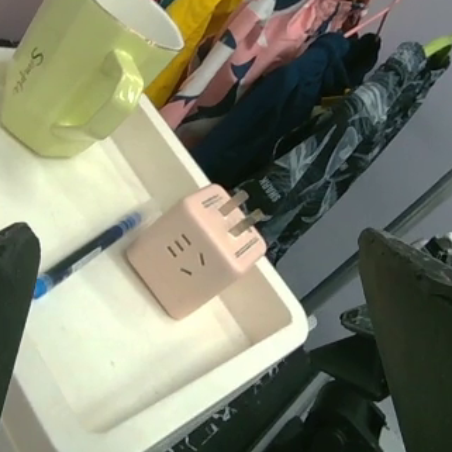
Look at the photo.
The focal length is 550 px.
Measured sideways from the fingers, the position of the plain navy shorts at 279,110 is 6.9 cm right.
The forward distance from the fingertips along the tool axis to the plain navy shorts at 279,110 is 29.8 cm.
